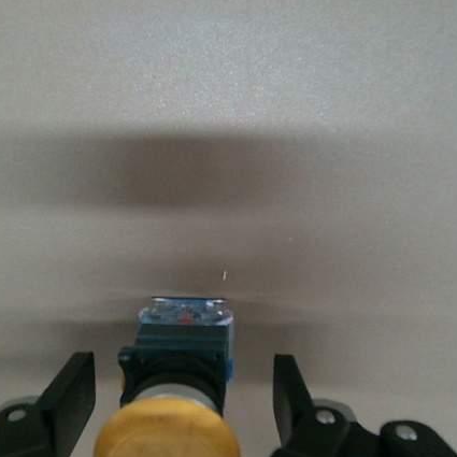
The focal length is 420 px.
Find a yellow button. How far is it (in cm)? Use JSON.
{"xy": [168, 448], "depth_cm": 10.1}
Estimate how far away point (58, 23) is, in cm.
15.3
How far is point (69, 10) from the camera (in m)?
0.152
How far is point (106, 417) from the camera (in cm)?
18.7
